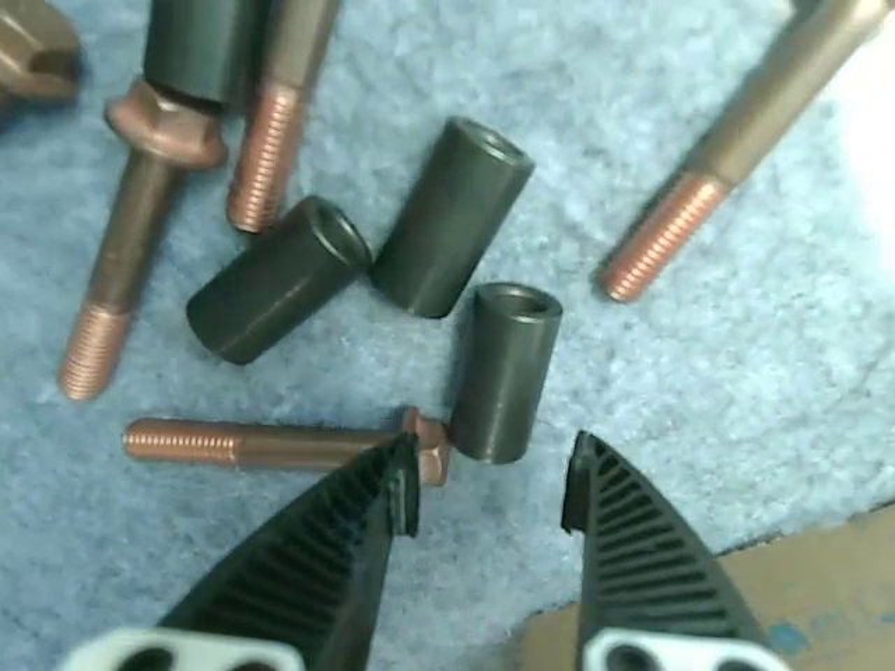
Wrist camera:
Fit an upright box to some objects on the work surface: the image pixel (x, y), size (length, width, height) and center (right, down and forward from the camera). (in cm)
copper flange bolt: [168, 137], [7.1, 1.7, 1.6], [-6.4, -1.5, 12.5] cm

